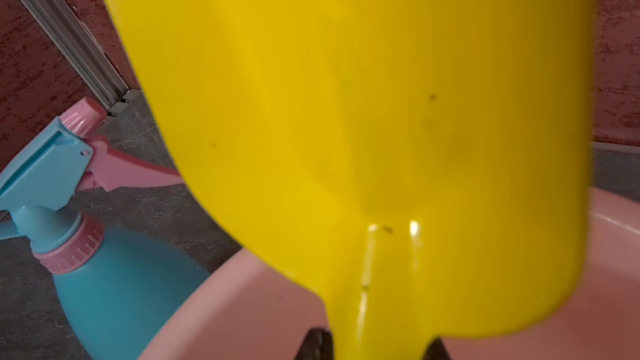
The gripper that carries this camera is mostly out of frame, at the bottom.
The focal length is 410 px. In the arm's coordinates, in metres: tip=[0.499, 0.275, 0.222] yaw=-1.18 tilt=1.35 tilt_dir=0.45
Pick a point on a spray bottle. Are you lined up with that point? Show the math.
Spray bottle: pixel (124, 277)
Going straight down, the gripper lands at: (370, 352)
Gap right in the image ≈ -0.167 m
Gap up in the image ≈ 0.085 m
Image right, in the arm's axes = (cos(yaw), sin(yaw)) = (cos(-1.18), sin(-1.18)) = (0.381, -0.925)
Image up, in the arm's axes = (-sin(yaw), cos(yaw)) = (0.925, 0.381)
Move = gap right × image right + gap up × image up = -0.167 × (0.381, -0.925) + 0.085 × (0.925, 0.381) = (0.015, 0.187) m
Goal = tip + move = (0.499, 0.275) + (0.015, 0.187) = (0.514, 0.462) m
Distance to move = √(0.015² + 0.187²) = 0.188 m
Lined up (within 0.02 m)? 0.188 ≥ 0.02, so no
